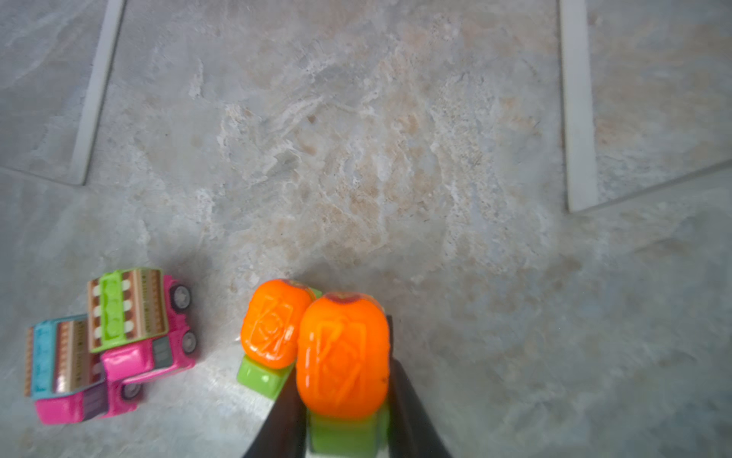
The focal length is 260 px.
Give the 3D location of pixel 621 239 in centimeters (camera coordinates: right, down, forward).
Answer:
(12.6, 0.5, 11.7)

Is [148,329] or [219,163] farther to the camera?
[219,163]

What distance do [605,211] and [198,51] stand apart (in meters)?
0.24

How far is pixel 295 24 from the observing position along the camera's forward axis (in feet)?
0.52

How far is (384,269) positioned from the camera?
0.13 m

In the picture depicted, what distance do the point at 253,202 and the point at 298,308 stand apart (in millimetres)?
72

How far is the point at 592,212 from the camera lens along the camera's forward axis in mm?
120

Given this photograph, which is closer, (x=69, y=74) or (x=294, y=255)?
(x=294, y=255)

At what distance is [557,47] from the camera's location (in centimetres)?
13.4

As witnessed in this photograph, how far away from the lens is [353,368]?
0.07 m

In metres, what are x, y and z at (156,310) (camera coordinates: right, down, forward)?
(-0.085, 0.035, 0.116)

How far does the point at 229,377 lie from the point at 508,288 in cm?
14.3

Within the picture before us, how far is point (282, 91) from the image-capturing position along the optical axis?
0.15 m

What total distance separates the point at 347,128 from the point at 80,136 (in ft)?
0.57

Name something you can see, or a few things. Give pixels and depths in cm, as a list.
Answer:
- green truck [342, 357]: 6.6 cm

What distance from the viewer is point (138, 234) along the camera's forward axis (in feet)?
0.49

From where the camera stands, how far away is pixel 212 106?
0.516 feet

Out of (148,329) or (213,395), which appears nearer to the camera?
(148,329)
